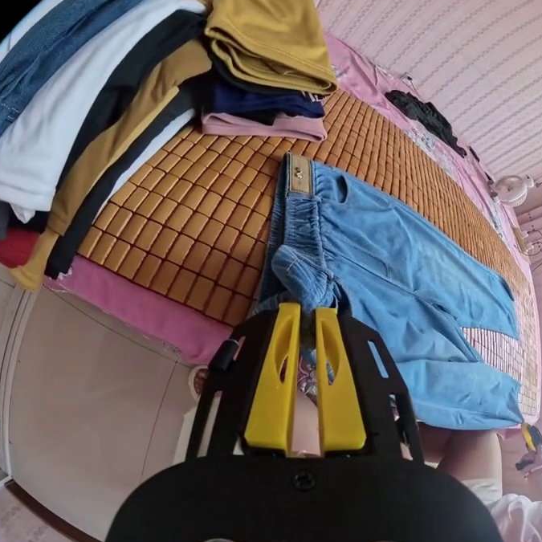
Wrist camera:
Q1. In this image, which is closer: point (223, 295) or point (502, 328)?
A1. point (223, 295)

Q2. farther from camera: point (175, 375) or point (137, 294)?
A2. point (175, 375)

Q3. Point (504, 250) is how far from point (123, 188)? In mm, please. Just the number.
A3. 1646

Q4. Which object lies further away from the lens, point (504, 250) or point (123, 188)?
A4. point (504, 250)

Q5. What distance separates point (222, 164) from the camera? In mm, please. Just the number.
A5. 397

